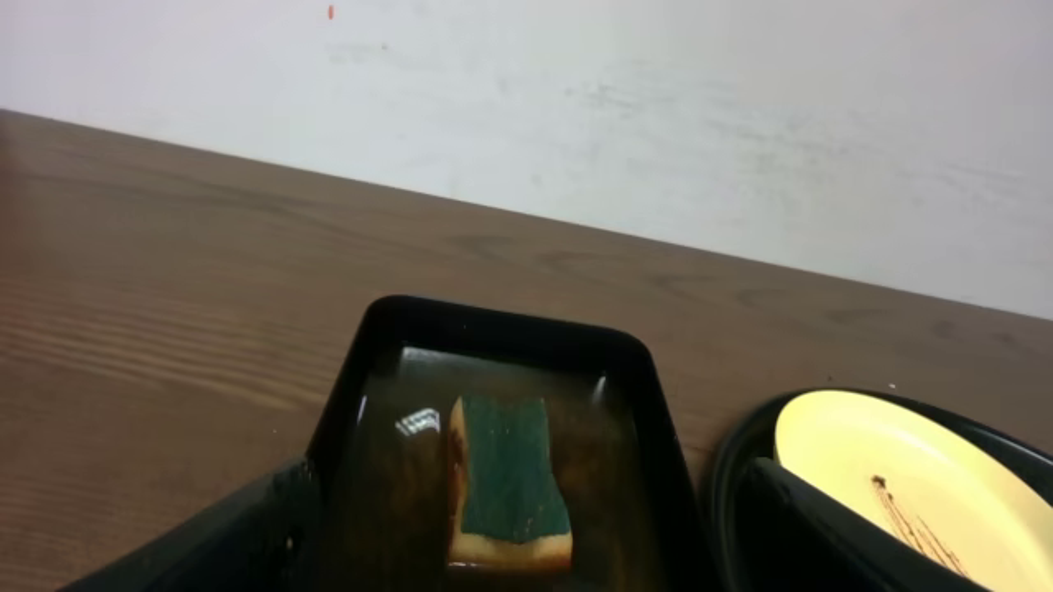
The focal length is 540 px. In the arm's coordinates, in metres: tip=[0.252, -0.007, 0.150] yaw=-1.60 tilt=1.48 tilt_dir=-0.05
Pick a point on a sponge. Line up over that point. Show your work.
Sponge: at (510, 525)
Going straight down, the gripper lands: below the image
Offset right in the image ≈ 0.021 m
Offset up in the image ≈ 0.088 m
Image right, in the arm's axes = (cos(yaw), sin(yaw)) = (cos(-1.60), sin(-1.60)) = (-0.029, -1.000)
Image up, in the arm's axes = (-sin(yaw), cos(yaw)) = (1.000, -0.029)
Move = offset right * image right + offset up * image up = 0.021 * (-0.029, -1.000) + 0.088 * (1.000, -0.029) = (0.087, -0.024) m
New position = tip + move = (0.252, -0.007) + (0.087, -0.024) = (0.339, -0.031) m
Length of the move = sqrt(0.087^2 + (-0.024)^2) = 0.090 m
Lined up before moving (within 0.02 m)? 0.090 >= 0.02, so no
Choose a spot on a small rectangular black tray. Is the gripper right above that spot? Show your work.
Small rectangular black tray: at (334, 525)
Going straight down, the gripper lands: below the image
Offset right in the image ≈ -0.058 m
Offset up in the image ≈ 0.092 m
Image right, in the arm's axes = (cos(yaw), sin(yaw)) = (cos(-1.60), sin(-1.60)) = (-0.029, -1.000)
Image up, in the arm's axes = (-sin(yaw), cos(yaw)) = (1.000, -0.029)
Move = offset right * image right + offset up * image up = -0.058 * (-0.029, -1.000) + 0.092 * (1.000, -0.029) = (0.094, 0.055) m
New position = tip + move = (0.252, -0.007) + (0.094, 0.055) = (0.346, 0.048) m
Length of the move = sqrt(0.094^2 + 0.055^2) = 0.109 m
Lined up (within 0.02 m)? 0.109 >= 0.02, so no
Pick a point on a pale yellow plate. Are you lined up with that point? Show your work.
Pale yellow plate: at (882, 459)
Going straight down, the gripper lands: below the image
Offset right in the image ≈ 0.281 m
Offset up in the image ≈ 0.188 m
Image right, in the arm's axes = (cos(yaw), sin(yaw)) = (cos(-1.60), sin(-1.60)) = (-0.029, -1.000)
Image up, in the arm's axes = (-sin(yaw), cos(yaw)) = (1.000, -0.029)
Move = offset right * image right + offset up * image up = 0.281 * (-0.029, -1.000) + 0.188 * (1.000, -0.029) = (0.180, -0.286) m
New position = tip + move = (0.252, -0.007) + (0.180, -0.286) = (0.432, -0.293) m
Length of the move = sqrt(0.180^2 + (-0.286)^2) = 0.338 m
Lined up (within 0.02 m)? 0.338 >= 0.02, so no
